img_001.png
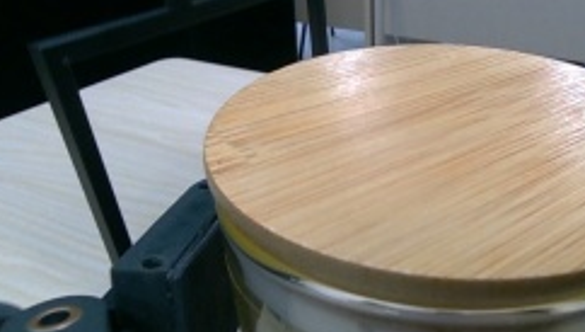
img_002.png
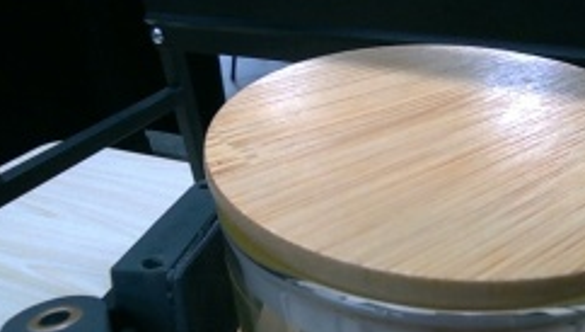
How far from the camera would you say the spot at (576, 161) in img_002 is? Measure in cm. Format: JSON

{"estimate_cm": 6.3}

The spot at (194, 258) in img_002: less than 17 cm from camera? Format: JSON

{"estimate": true}

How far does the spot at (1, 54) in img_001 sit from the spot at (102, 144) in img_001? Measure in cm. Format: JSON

{"estimate_cm": 74.5}

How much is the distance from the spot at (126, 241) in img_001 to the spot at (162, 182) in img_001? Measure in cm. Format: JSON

{"estimate_cm": 11.2}

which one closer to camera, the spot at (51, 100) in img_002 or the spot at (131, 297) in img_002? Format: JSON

{"estimate": "spot at (131, 297) in img_002"}

